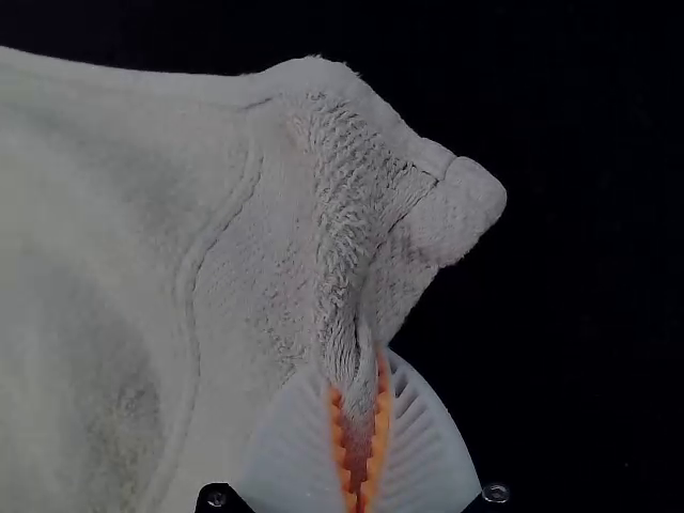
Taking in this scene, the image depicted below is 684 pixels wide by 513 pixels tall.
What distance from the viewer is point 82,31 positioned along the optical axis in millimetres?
245

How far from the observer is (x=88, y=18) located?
0.808ft

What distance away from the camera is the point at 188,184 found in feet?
0.567

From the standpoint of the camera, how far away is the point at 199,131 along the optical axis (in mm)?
175

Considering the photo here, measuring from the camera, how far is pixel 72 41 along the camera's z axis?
0.246m

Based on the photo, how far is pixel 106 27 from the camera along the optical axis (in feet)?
0.777

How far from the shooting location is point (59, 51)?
24.7cm

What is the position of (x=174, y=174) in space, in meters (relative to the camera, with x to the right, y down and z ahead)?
(-0.054, -0.029, 0.175)

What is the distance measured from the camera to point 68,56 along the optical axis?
9.56 inches

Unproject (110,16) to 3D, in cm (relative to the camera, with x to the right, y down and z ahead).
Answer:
(-11.5, -12.1, 23.8)

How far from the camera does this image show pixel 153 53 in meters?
0.217

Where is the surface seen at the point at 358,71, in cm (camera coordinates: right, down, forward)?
(0.3, -6.2, 17.8)
